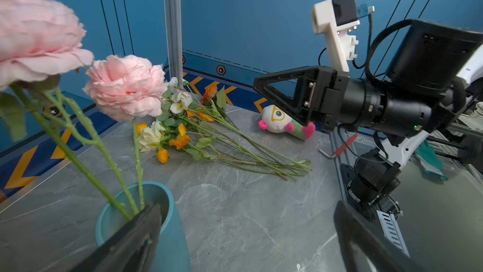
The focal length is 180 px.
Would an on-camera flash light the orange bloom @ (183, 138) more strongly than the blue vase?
no
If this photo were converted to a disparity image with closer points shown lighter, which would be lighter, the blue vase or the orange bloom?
the blue vase
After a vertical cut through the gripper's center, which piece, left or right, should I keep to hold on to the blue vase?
left
